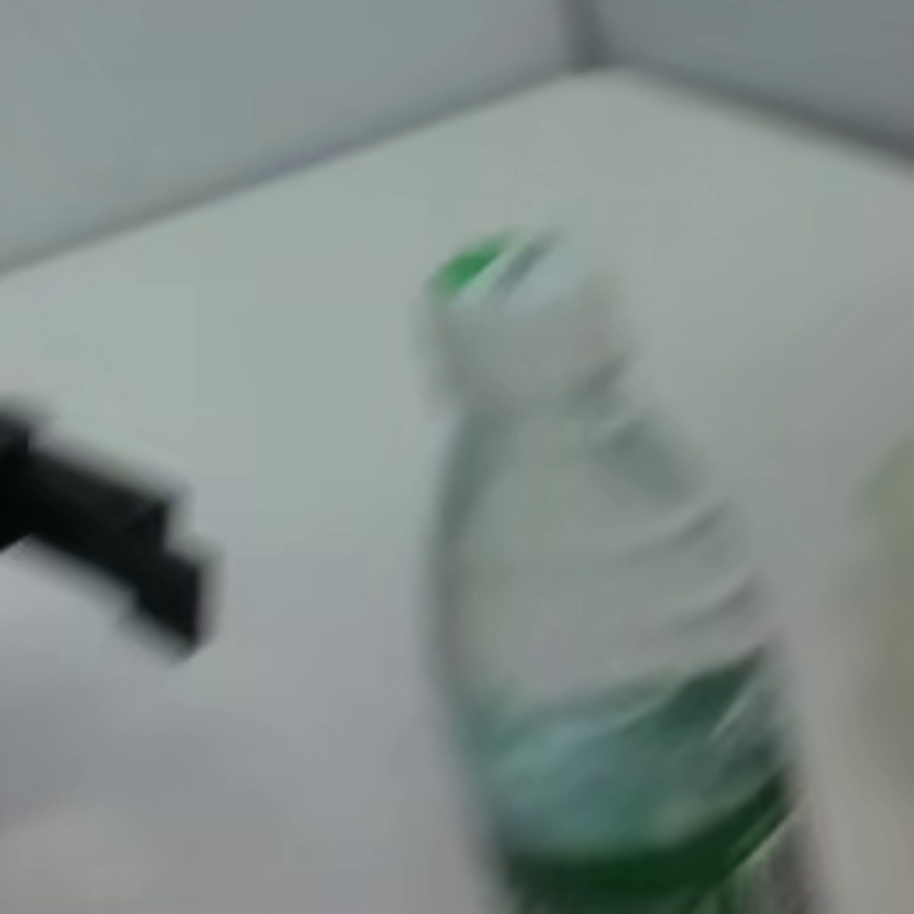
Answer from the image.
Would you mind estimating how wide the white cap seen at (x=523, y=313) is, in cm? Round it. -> Approx. 3cm.
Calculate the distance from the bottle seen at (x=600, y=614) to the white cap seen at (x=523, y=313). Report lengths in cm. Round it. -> Approx. 5cm.
